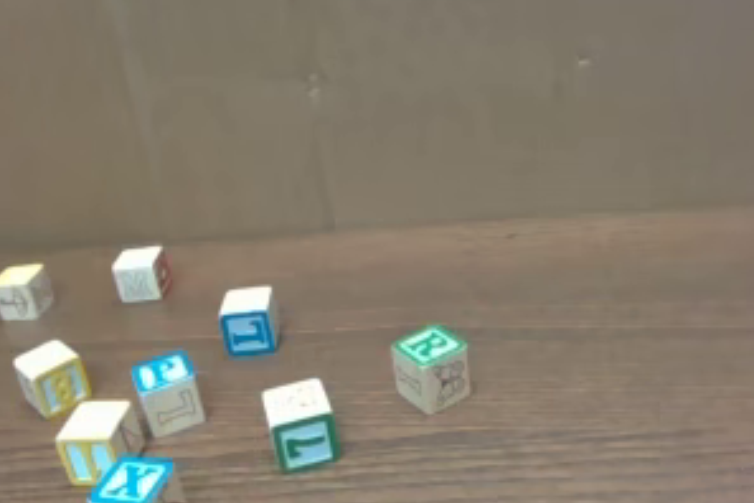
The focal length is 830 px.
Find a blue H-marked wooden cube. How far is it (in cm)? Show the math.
Location: (247, 316)
Edges: (245, 291), (253, 354)
Apparent size = √((253 − 245)² + (354 − 291)²) = 64 px
True size ≈ 3.8 cm
Depth = focal length × true size ÷ apparent size = 830 × 3.8 ÷ 64 = 49.3 cm
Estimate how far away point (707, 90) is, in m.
0.549
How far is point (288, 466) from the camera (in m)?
0.395
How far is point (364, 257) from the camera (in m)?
0.599
